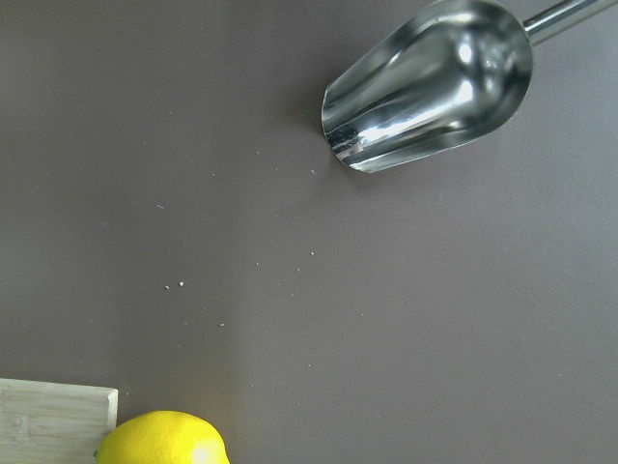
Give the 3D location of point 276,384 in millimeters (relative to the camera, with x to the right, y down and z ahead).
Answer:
(-26, 120, 349)

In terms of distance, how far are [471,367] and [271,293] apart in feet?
0.55

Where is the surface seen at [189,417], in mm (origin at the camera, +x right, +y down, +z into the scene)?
(-87, 135, 323)

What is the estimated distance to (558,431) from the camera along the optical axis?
35.7cm

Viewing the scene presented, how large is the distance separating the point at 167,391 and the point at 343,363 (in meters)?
0.14

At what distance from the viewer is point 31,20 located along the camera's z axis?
336 mm

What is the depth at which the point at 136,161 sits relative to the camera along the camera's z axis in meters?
0.34

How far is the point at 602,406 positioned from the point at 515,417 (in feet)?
0.23

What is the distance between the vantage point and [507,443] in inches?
14.00

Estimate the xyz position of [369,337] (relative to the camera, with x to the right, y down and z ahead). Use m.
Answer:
(0.046, 0.084, 0.350)

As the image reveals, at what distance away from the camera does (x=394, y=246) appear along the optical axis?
349mm

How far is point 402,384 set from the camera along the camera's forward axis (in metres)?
0.35

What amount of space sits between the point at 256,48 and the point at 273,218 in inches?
5.14

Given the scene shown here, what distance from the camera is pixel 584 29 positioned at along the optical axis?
1.142ft

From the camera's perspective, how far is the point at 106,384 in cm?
34.4

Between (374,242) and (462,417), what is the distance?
156mm

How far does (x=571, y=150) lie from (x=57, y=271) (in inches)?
16.13

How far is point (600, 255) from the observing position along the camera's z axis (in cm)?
35.3
